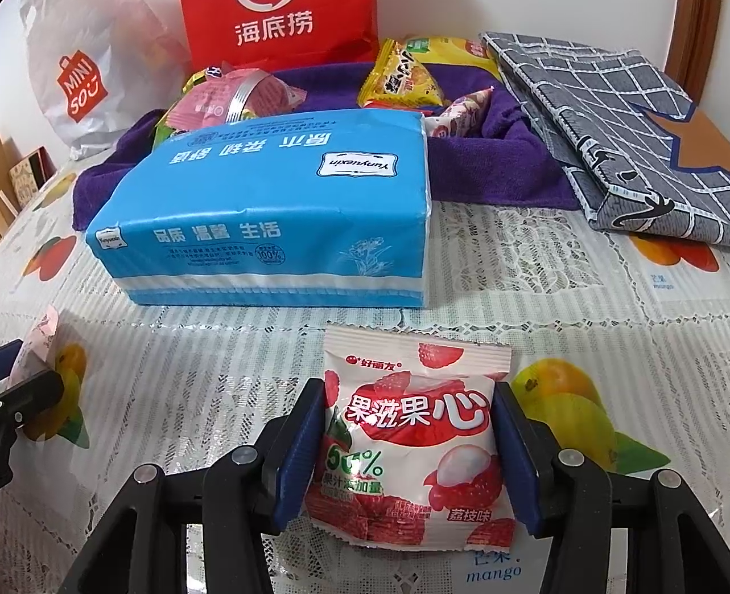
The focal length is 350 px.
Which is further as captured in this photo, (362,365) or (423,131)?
(423,131)

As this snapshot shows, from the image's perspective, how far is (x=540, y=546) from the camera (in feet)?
0.26

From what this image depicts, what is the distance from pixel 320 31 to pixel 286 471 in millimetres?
397

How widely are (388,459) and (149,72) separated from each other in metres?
0.48

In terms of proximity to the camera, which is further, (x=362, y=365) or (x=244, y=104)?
(x=244, y=104)

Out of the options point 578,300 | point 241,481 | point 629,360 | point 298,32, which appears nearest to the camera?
point 241,481

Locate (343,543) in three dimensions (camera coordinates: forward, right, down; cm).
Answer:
(8.8, -0.9, 7.5)

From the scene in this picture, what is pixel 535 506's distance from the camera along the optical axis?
5.9 cm

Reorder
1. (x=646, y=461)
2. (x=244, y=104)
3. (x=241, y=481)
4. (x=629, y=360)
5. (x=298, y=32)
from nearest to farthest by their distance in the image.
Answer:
(x=241, y=481), (x=646, y=461), (x=629, y=360), (x=244, y=104), (x=298, y=32)

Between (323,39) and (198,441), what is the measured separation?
38.3 cm

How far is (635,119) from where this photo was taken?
239mm

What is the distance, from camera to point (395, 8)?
35.1cm

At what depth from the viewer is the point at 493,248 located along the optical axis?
16.9 cm

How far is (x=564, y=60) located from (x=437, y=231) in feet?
1.08

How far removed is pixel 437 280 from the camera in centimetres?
15.7

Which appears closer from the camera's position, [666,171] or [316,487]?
[316,487]

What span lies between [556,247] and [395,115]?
0.11 metres

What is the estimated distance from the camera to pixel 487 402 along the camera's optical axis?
98 millimetres

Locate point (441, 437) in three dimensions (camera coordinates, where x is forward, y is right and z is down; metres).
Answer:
(0.091, 0.021, 0.039)

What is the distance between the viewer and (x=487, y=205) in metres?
0.19

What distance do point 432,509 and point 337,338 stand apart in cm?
6.5

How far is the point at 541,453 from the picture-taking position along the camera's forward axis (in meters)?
0.07

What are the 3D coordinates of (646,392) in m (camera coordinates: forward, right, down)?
(0.108, 0.116, 0.041)
